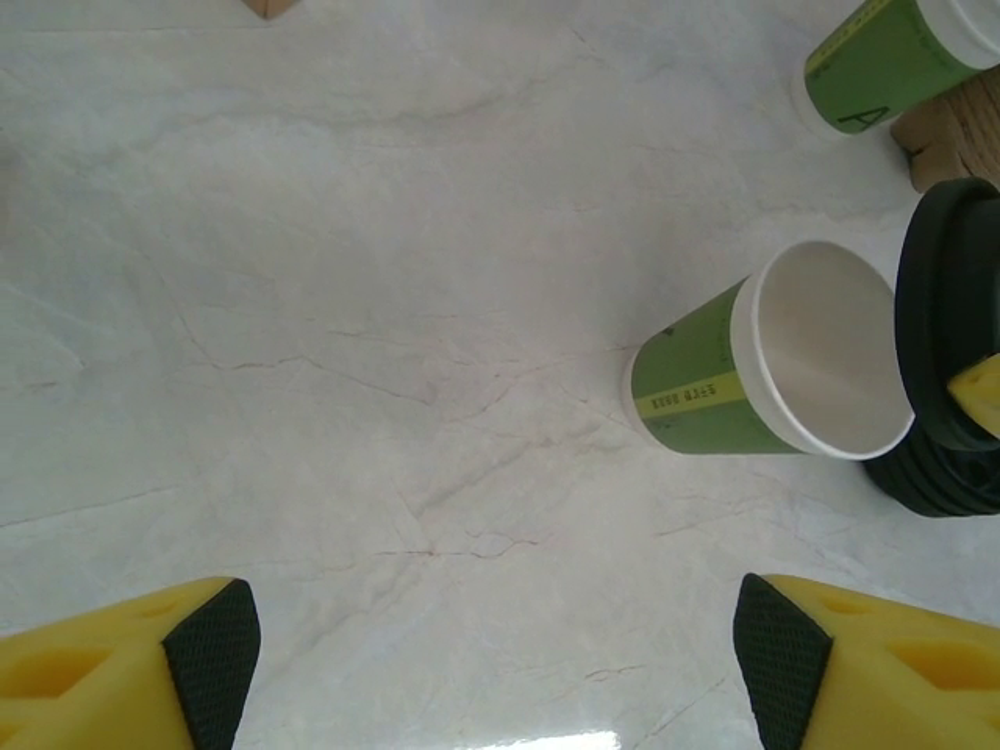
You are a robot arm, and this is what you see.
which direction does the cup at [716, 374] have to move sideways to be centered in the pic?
left

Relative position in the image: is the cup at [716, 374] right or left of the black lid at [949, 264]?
left

